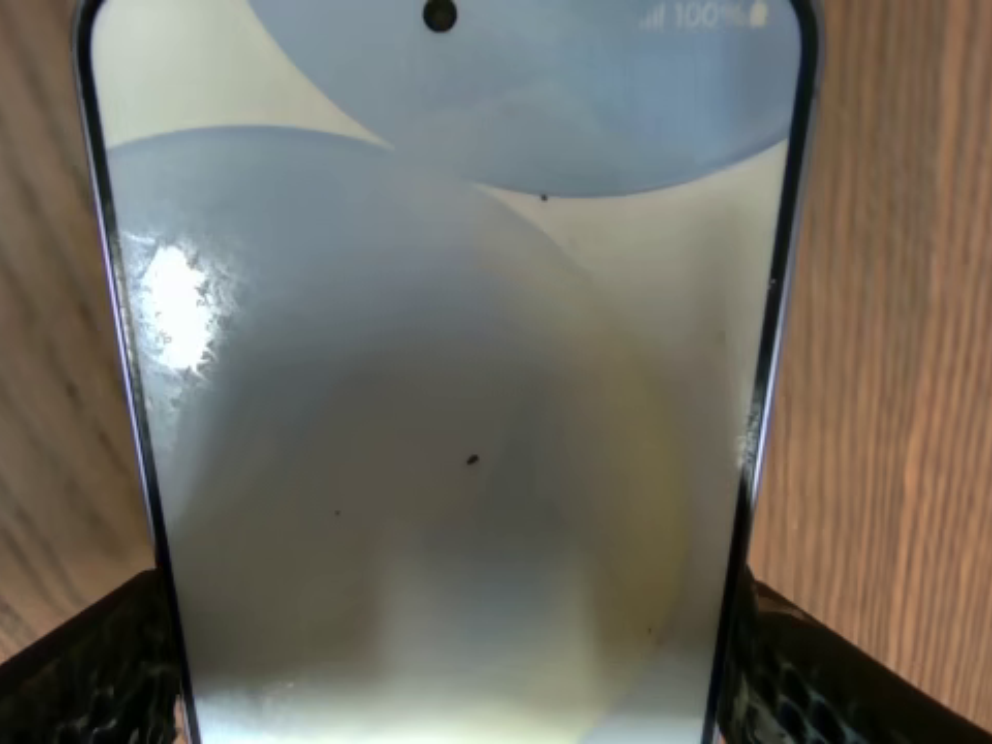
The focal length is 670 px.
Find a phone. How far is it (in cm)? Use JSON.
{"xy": [445, 199], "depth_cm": 7.2}
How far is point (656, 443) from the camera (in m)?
0.079
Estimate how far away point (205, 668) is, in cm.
9.0
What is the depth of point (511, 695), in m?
0.090
